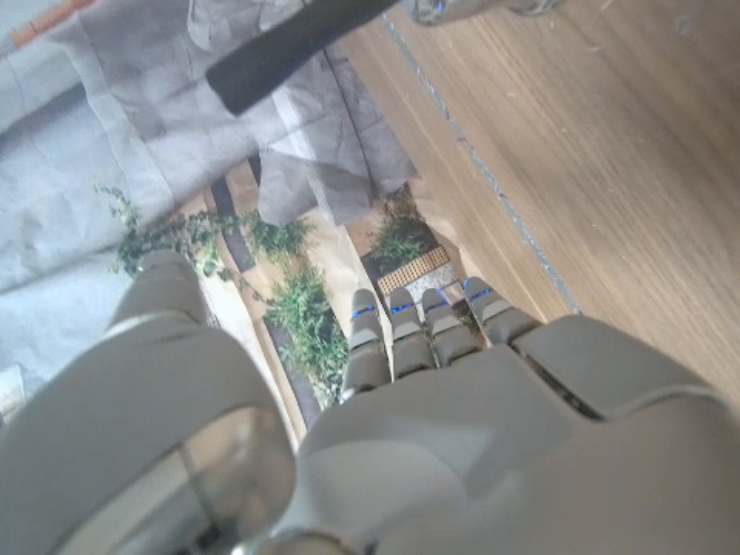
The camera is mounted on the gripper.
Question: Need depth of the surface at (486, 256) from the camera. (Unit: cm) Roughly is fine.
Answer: 44 cm from the camera.

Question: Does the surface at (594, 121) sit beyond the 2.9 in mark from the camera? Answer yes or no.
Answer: Yes.

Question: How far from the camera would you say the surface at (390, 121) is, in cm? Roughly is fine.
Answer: It's about 55 cm away.

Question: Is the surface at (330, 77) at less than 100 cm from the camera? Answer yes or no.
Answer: Yes.

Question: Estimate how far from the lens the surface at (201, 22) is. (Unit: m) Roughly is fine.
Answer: Its depth is about 0.68 m.

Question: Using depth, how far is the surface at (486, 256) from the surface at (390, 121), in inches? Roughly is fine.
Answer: Just about 10 in.

